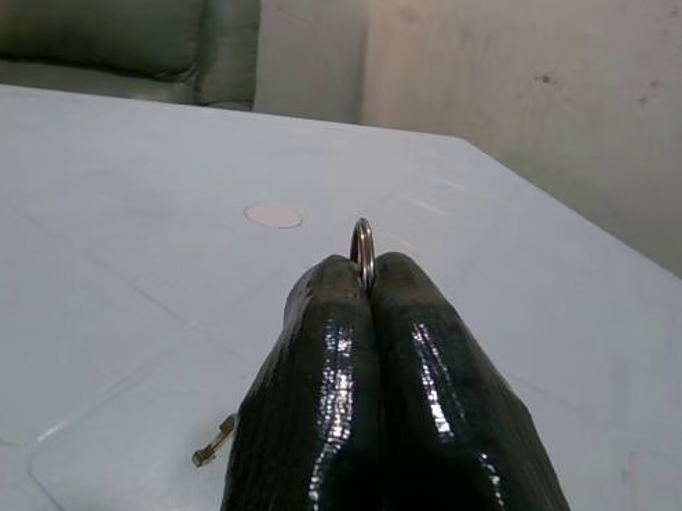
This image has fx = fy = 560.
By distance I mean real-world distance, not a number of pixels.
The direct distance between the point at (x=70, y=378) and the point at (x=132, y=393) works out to 3.0 centimetres.
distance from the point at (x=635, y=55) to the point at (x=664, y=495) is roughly 70.2 centimetres
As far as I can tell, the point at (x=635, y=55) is 79.5 centimetres from the camera.
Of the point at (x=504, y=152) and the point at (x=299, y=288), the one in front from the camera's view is the point at (x=299, y=288).
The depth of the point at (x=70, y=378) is 25.1 centimetres.
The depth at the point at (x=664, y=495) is 26.8 centimetres.
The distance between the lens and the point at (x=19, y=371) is 24.8 centimetres.
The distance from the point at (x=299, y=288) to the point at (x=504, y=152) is 98.5 centimetres.
